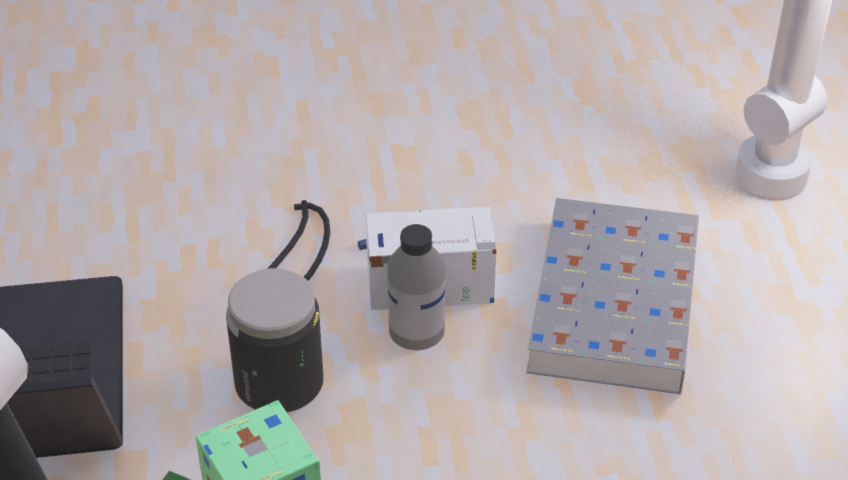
> At what distance from the camera does the book at (615, 296) appear? (in m)
1.58
> Find the distance between the jar at (275, 339) and the book at (615, 296). (in m)
0.35
> Tell me the distance from the viewpoint to the bottle at (416, 290). (in m)
1.51
> Along the viewing direction, how far away is the box at (450, 239)? (in m)
1.58
> Judging from the image, how far is the box at (450, 239) from the bottle at (416, 290)? (in m)
0.09
> Now find how far the spot at (405, 378) is from the spot at (777, 15). (in m)
0.74
> The spot at (284, 251) vs the jar at (275, 339): is the first one farther from the camera? Answer yes or no.
yes
